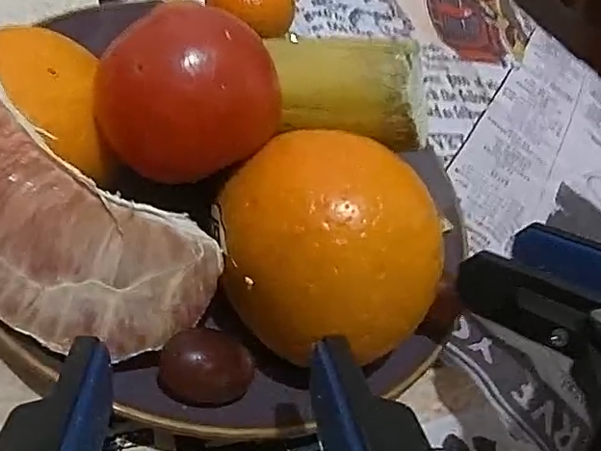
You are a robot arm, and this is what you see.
Prompt: After a quarter turn clockwise, is the red tomato @ (x=189, y=99) below or above the pink pomelo segment @ (x=65, y=260)?
Response: below

Prompt: If I tell someone standing where the camera is to look left of the red tomato @ (x=189, y=99) to find the pink pomelo segment @ (x=65, y=260), is that correct advice?
Response: yes

